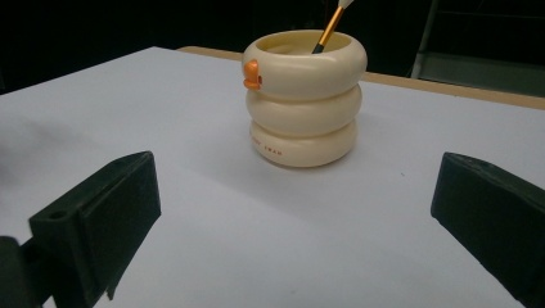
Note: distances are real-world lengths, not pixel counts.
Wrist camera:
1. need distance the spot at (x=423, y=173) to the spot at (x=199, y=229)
18.7 cm
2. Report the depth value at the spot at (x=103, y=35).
111.8 cm
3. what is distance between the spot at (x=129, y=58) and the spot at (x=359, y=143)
50.6 cm
